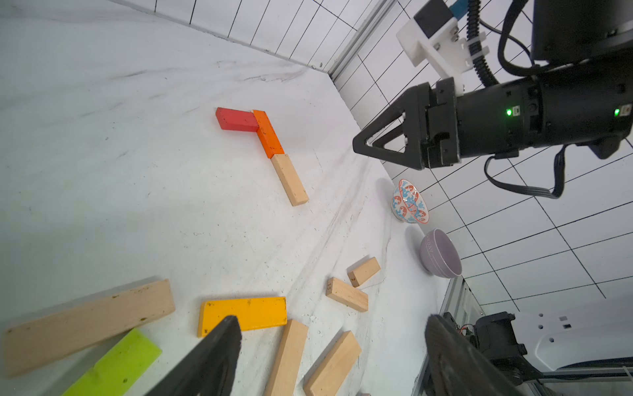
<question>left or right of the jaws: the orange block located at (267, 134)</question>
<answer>Measured against the claw, the orange block located at (267, 134) lies left.</answer>
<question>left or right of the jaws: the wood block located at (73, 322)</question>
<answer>Measured against the claw, the wood block located at (73, 322) lies left.</answer>
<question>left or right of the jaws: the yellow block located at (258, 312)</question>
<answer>Measured against the claw, the yellow block located at (258, 312) lies left.</answer>
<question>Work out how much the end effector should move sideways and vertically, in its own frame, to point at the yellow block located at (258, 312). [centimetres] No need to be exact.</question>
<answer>In the end effector's frame, pointing the fingers straight at the yellow block located at (258, 312) calls for a shift of 8 centimetres left and 13 centimetres down.</answer>
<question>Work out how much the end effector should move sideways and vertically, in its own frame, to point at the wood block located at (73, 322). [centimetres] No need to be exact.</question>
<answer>The sideways and vertical offset from the gripper's axis to the wood block located at (73, 322) is 19 centimetres left and 6 centimetres down.</answer>
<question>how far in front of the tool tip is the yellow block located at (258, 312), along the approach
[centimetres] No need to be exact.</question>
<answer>Measured along the approach axis, the fingertips are short of the yellow block located at (258, 312) by 10 centimetres.</answer>
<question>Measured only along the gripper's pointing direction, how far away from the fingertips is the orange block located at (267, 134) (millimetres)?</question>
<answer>Depth-wise, along the approach, the orange block located at (267, 134) lies in front of the fingers by 331 millimetres.</answer>
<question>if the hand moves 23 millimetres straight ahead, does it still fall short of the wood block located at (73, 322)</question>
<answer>yes</answer>
